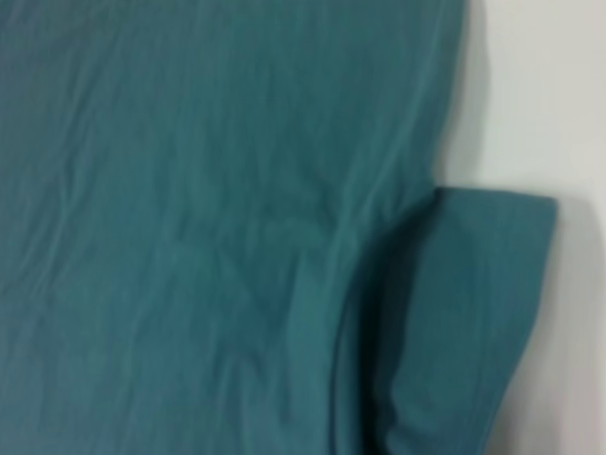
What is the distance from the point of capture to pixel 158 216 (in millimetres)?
328

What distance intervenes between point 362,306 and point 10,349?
22.3 cm

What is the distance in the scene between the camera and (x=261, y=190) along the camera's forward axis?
296 mm

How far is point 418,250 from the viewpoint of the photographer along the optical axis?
9.61 inches

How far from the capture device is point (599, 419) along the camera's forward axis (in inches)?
7.76

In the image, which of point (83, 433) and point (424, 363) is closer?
point (424, 363)

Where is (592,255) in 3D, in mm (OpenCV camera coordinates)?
(102, 10, 214)

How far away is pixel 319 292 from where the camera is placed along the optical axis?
255 millimetres

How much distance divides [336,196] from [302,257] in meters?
0.032

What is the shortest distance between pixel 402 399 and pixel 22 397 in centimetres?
21.9

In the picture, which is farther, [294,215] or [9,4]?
[9,4]

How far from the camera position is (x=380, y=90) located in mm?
280

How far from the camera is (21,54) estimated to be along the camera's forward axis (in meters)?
0.472

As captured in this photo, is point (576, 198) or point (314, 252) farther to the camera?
point (314, 252)

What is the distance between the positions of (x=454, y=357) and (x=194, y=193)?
16.3 cm

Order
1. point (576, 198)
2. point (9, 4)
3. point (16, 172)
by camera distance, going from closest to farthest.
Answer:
point (576, 198)
point (16, 172)
point (9, 4)

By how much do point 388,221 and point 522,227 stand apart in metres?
0.052

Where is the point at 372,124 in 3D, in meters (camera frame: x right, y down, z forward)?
(0.032, -0.047, 0.275)

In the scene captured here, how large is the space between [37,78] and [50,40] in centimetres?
3.3

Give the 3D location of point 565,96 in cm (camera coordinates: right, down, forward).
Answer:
(10.3, -5.1, 23.7)

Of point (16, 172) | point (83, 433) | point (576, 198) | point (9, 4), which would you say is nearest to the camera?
point (576, 198)

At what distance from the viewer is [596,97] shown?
0.231m

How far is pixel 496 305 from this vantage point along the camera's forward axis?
0.222 m
